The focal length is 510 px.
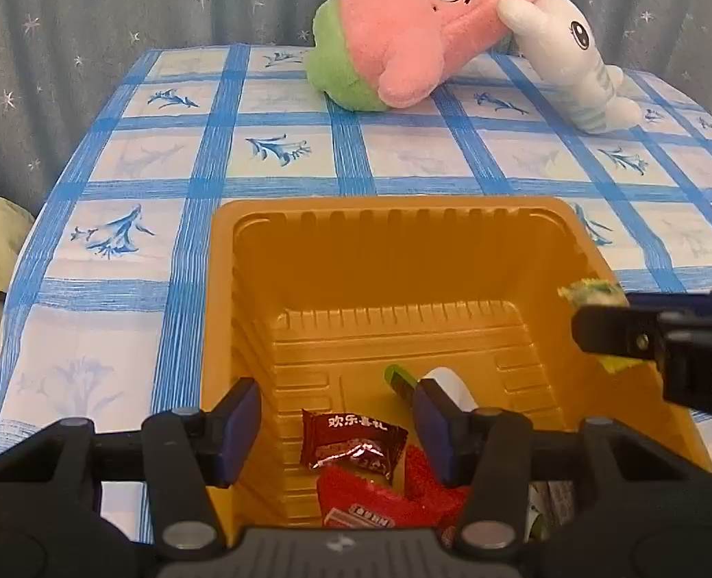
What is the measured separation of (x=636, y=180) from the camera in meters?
0.45

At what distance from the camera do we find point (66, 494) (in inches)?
2.59

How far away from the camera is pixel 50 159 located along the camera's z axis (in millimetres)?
712

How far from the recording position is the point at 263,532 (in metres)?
0.06

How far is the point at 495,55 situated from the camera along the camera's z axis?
2.093ft

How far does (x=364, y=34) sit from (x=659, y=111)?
44.2 cm

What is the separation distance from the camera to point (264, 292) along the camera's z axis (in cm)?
28.8

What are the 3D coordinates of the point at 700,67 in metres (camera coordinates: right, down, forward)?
(0.649, -0.401, 0.727)

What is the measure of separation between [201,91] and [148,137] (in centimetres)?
10.6

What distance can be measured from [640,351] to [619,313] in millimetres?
17

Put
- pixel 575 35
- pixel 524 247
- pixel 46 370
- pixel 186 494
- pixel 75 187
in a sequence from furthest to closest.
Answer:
pixel 575 35 > pixel 75 187 > pixel 524 247 > pixel 46 370 > pixel 186 494

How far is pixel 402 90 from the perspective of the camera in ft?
1.31

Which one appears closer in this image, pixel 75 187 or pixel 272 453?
pixel 272 453

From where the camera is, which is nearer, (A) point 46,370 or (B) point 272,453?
(B) point 272,453

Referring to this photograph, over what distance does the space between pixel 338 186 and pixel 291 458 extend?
0.23 meters

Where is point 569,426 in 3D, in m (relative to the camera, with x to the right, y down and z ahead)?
(0.120, 0.078, 0.264)

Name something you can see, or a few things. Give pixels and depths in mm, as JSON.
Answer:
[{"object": "dark red snack packet", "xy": [354, 438], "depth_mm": 238}, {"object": "white rabbit plush", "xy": [573, 51], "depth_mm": 411}, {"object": "blue-checked tablecloth", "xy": [286, 154], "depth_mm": 422}, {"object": "orange plastic tray", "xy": [224, 311], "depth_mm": 221}, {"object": "pink plush", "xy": [423, 31], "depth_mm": 409}]

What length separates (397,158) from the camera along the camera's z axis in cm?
42.9
